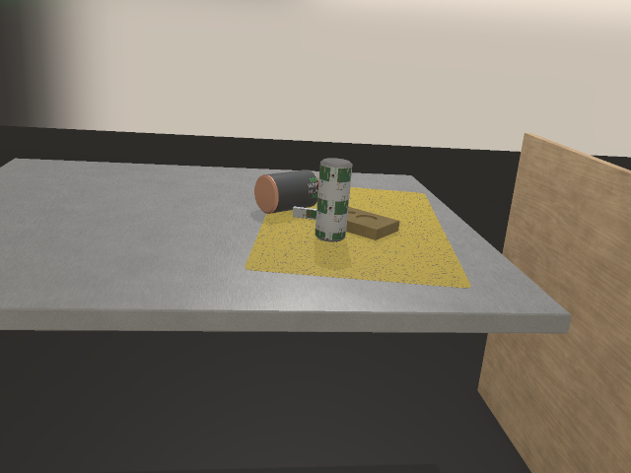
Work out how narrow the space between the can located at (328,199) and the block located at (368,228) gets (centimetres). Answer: 2.3 centimetres
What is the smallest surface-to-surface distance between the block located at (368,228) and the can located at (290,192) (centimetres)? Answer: 5.7 centimetres
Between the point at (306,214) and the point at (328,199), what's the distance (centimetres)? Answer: 14.6 centimetres
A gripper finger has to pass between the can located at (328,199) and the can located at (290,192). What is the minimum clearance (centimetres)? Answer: 10.4 centimetres
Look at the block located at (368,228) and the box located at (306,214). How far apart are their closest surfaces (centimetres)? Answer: 1.8 centimetres
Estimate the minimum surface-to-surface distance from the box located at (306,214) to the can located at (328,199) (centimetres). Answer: 7.1 centimetres
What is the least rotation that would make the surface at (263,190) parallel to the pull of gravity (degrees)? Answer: 0°
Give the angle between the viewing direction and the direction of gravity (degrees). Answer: 71°
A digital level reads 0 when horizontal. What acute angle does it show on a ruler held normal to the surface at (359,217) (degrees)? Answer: 86°
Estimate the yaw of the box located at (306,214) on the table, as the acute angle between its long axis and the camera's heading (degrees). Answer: 81°
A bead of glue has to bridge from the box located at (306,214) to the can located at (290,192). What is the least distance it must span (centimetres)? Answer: 0.6 centimetres
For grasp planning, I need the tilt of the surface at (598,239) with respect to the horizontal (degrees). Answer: 90°
